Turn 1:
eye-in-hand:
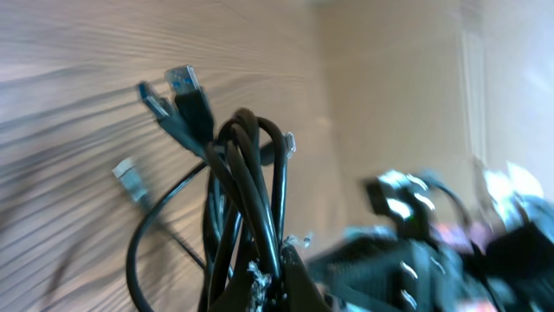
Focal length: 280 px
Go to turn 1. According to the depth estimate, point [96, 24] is 16 cm from the camera.
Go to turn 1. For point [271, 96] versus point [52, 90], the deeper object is point [271, 96].
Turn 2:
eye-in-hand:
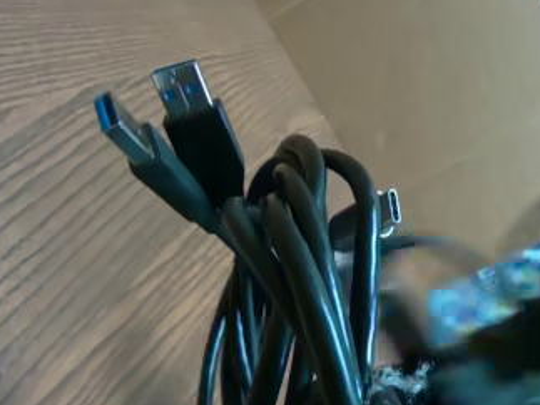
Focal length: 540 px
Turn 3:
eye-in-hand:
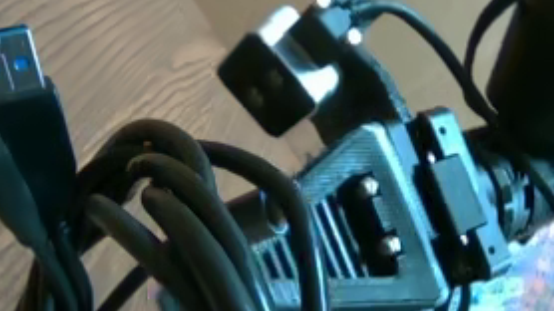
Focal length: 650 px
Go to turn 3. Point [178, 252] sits 9 cm from the camera.
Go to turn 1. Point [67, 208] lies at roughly 15 cm from the camera.
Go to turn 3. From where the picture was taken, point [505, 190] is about 26 cm away.
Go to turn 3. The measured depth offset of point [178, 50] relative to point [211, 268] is 67 cm.
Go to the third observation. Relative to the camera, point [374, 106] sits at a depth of 25 cm.
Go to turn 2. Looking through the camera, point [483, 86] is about 90 cm away.
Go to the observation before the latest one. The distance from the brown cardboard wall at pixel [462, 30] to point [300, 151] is 88 cm.
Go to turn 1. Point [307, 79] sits 55 cm from the camera.
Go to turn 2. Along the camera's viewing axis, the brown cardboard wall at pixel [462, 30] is 88 cm out.
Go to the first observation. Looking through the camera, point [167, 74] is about 21 cm away.
